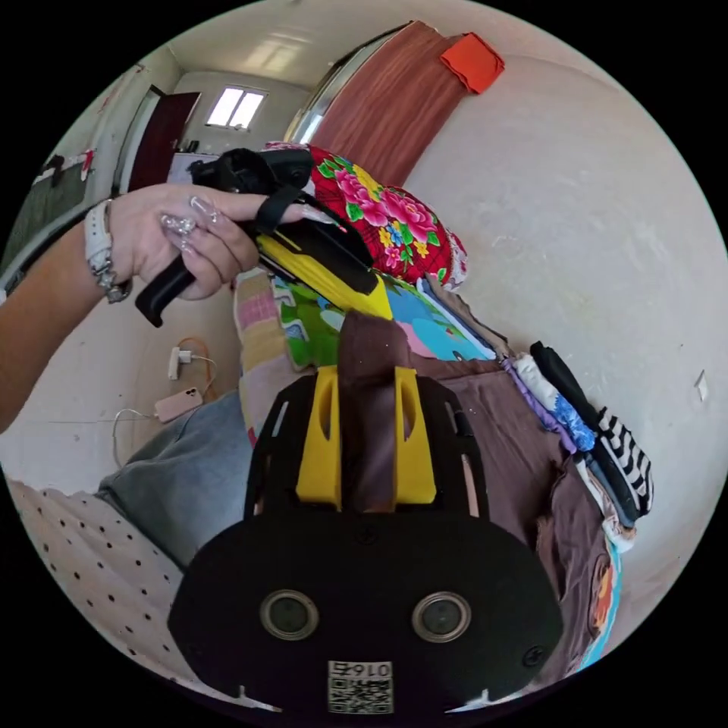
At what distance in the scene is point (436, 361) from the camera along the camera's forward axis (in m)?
0.592

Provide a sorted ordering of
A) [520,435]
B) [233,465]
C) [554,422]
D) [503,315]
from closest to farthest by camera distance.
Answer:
[233,465]
[520,435]
[554,422]
[503,315]

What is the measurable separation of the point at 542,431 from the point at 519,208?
4.395 feet

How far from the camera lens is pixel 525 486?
14.85 inches

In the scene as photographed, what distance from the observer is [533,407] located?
715 mm

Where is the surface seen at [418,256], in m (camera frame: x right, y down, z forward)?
(0.258, -0.577, 0.953)

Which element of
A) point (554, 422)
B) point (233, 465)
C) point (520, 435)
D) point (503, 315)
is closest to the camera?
point (233, 465)

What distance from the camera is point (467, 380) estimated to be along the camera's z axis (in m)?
0.590

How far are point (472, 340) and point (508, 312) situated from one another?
0.582 m

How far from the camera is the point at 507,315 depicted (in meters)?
1.153

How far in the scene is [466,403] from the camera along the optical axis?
50.5 cm

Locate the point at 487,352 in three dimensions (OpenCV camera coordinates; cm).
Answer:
(51.1, -8.7, 81.3)

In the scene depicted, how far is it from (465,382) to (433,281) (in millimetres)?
656

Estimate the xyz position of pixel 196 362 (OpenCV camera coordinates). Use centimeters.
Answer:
(-101.1, -6.2, 101.9)

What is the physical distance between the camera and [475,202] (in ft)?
3.668

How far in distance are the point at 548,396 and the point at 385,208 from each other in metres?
1.124

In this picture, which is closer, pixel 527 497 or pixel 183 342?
pixel 527 497

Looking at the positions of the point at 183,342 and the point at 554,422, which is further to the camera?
the point at 183,342

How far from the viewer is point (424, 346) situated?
622mm

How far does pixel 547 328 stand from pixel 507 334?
0.265 meters

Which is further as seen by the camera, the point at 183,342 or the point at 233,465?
the point at 183,342

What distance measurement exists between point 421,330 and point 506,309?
2.887ft

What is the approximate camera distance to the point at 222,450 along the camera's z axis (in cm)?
35.8
